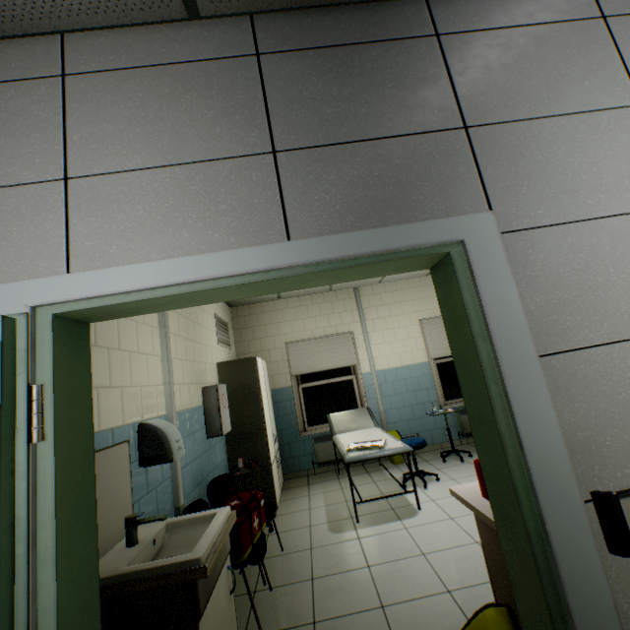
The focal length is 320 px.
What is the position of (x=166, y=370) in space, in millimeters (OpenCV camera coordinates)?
(-1303, 489, 2771)

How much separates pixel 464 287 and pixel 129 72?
1.64 metres

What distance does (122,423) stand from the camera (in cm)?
205

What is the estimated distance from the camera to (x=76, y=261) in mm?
1160

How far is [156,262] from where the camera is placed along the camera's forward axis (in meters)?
1.14

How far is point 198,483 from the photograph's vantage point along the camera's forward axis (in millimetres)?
3152

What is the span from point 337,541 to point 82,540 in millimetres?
2880

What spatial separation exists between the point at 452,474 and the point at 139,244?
16.2 ft

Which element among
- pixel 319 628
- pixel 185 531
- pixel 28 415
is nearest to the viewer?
pixel 28 415

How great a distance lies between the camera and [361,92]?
53.2 inches

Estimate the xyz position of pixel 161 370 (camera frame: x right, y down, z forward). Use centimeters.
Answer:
(-134, 49, 276)

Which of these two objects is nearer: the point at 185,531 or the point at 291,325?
the point at 185,531

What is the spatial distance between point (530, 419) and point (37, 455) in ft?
5.35

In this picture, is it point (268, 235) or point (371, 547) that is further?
point (371, 547)

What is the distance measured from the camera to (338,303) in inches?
249

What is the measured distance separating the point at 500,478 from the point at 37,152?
214cm

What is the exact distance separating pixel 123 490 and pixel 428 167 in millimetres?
2427

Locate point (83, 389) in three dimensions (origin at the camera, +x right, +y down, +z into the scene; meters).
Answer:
(-0.88, 0.28, 1.20)

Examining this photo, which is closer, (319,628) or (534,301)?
(534,301)

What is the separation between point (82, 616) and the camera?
1023 mm

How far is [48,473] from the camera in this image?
1009mm

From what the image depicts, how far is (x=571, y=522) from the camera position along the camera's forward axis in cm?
101

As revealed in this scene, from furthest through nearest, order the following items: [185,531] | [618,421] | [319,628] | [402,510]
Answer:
[402,510], [319,628], [185,531], [618,421]
